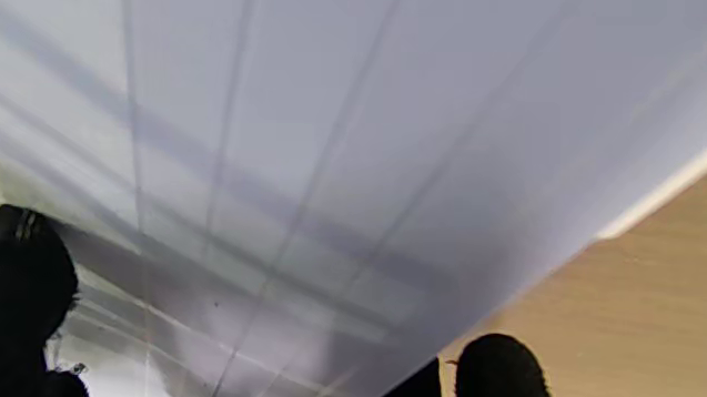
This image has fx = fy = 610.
In terms of distance to the camera, between the spot at pixel (497, 349) and the spot at pixel (664, 358) the larger belongs to the spot at pixel (664, 358).
The distance of the spot at pixel (627, 241) from the spot at pixel (497, 349) is about 31 mm.
Of the spot at pixel (606, 362) and the spot at pixel (627, 241), the lower depth value goes to the spot at pixel (627, 241).
